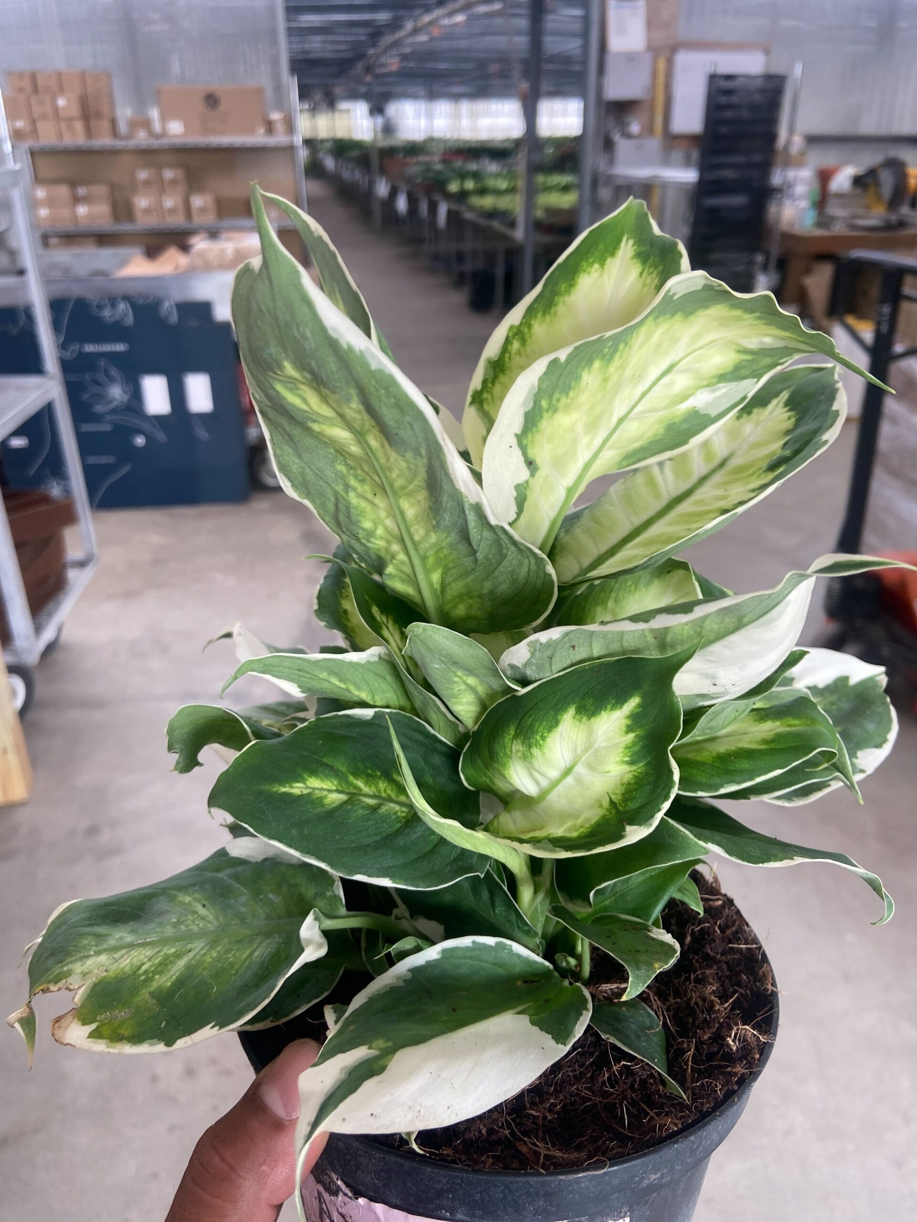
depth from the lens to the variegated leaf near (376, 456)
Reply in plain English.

The depth is 33.4 centimetres.

